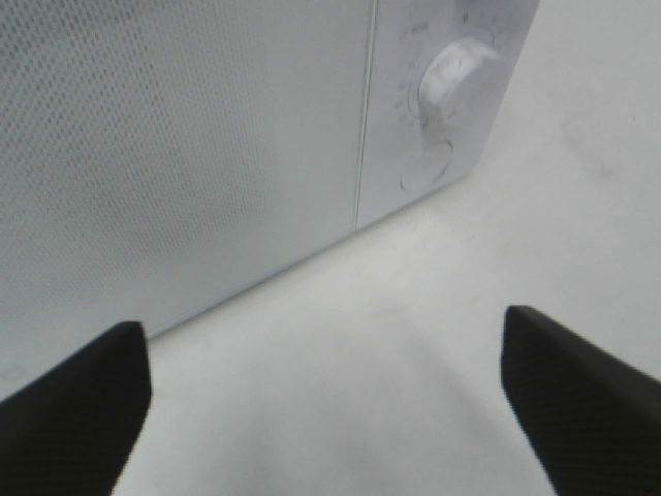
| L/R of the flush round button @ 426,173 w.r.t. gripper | right |
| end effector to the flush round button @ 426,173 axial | 18.6 centimetres |
